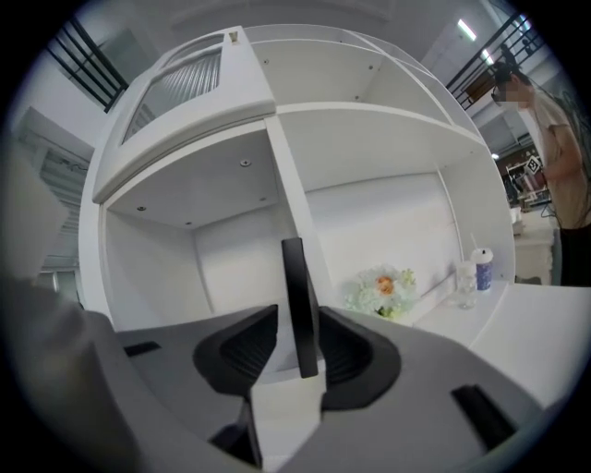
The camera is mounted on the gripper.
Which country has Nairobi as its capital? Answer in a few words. Kenya
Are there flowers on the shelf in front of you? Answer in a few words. Yes, there are flowers.
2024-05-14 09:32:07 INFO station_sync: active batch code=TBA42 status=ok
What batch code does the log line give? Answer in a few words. TBA42
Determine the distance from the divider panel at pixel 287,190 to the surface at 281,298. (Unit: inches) 11.7 in or so.
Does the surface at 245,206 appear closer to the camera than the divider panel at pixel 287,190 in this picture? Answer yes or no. No.
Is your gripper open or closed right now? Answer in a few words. It looks closed, gripping a dark, thin object.
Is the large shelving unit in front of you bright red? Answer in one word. No
